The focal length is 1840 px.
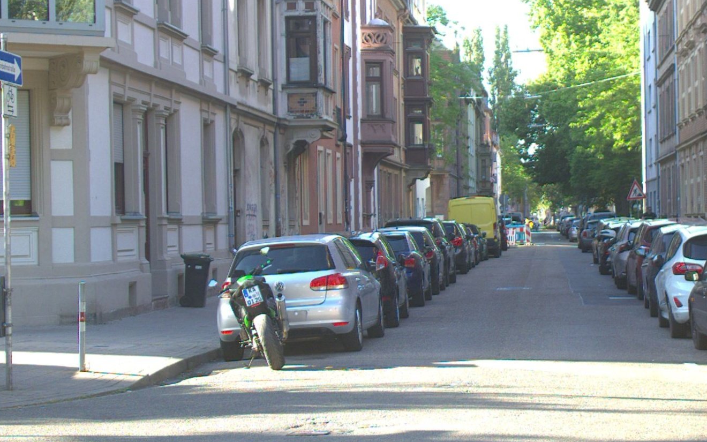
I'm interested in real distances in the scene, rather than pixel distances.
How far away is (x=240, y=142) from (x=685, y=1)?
4556 cm

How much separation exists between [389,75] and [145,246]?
39.3m

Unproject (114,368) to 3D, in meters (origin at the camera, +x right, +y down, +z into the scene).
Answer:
(-2.66, 1.63, 20.42)

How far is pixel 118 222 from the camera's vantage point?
27504 mm

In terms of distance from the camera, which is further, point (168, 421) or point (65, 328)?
point (65, 328)

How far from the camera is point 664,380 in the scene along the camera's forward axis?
18331mm

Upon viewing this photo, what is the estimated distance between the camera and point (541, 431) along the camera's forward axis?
13.7 metres

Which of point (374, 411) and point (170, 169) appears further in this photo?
point (170, 169)

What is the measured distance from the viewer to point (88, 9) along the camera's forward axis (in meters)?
25.1

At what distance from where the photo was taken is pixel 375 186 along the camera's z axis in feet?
210

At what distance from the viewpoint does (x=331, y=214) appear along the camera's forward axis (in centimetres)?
5223

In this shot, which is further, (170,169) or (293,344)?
(170,169)

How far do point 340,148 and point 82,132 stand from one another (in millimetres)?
28706

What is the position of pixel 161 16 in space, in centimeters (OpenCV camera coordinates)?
(-321, -338, 3069)

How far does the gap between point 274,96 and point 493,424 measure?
94.3 ft

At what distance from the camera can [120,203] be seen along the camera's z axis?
27594mm

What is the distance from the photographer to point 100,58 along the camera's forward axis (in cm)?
2533

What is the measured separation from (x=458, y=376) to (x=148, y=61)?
11.8 meters

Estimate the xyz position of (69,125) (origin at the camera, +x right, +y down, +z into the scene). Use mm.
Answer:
(-4053, -1347, 26216)

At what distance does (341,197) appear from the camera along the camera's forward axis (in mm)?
54771

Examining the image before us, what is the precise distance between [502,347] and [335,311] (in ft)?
8.04

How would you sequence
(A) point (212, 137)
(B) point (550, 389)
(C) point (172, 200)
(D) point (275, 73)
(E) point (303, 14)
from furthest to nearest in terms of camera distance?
(E) point (303, 14) → (D) point (275, 73) → (A) point (212, 137) → (C) point (172, 200) → (B) point (550, 389)

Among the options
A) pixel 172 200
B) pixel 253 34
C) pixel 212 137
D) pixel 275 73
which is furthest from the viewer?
pixel 275 73
